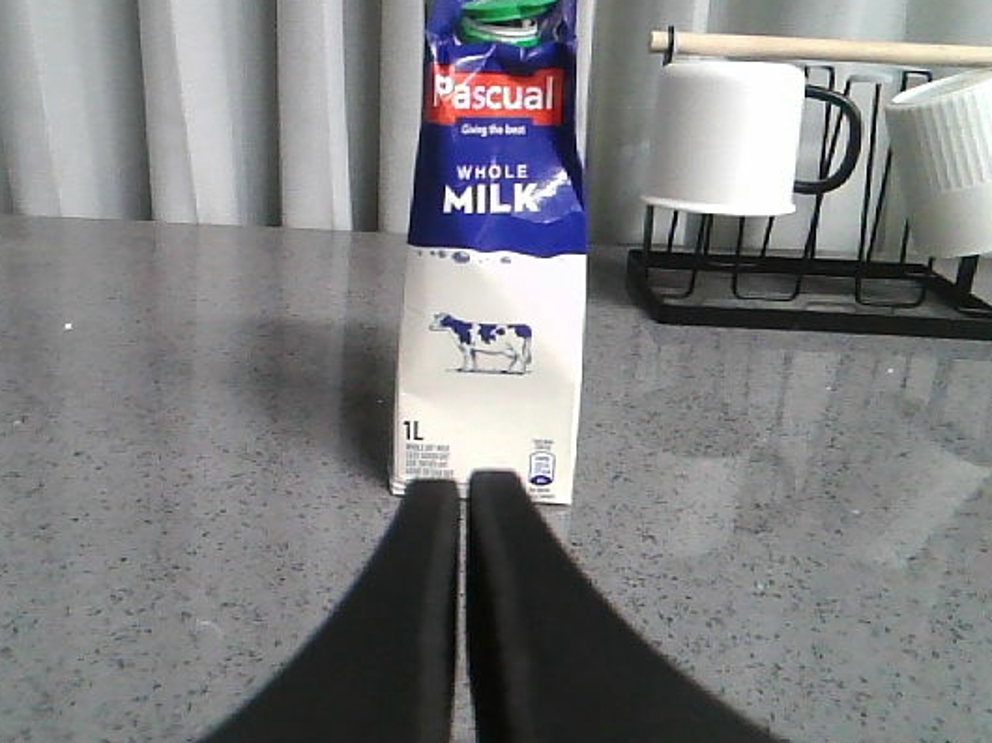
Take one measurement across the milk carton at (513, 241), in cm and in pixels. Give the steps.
Actual size ≈ 6.5 cm
Endpoints: (408, 234), (587, 246)
Size in the image = √((587 − 408)² + (246 − 234)²) = 179 px
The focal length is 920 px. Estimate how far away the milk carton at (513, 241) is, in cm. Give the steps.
Depth = focal length × actual size / size in the image = 920 × 6.5 / 179 = 33.4 cm
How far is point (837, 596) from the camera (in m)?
0.323
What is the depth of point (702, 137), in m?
0.534
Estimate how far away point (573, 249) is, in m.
0.333
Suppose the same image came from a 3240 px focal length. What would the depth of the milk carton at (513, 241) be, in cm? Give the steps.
Depth = focal length × actual size / size in the image = 3240 × 6.5 / 179 = 117.7 cm
